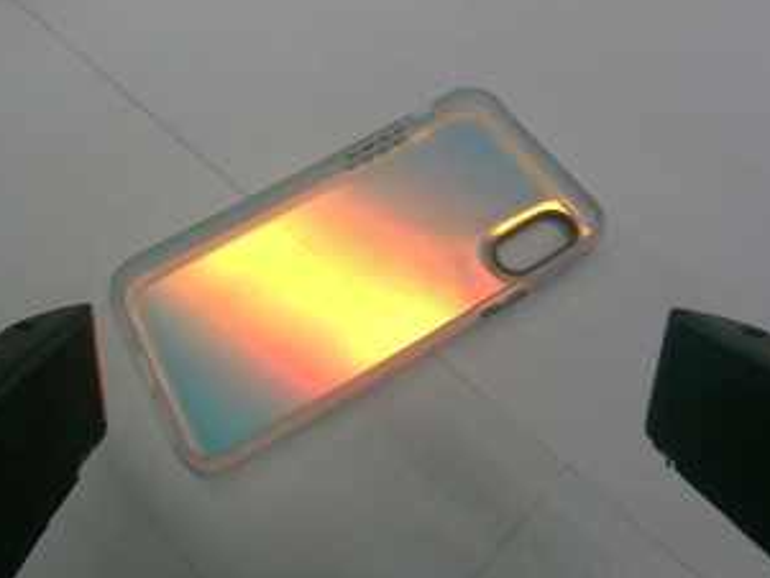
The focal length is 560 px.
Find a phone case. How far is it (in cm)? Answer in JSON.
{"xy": [292, 297], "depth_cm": 18.1}
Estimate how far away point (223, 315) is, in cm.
18.1
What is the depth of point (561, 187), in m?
0.187
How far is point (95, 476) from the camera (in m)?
0.166
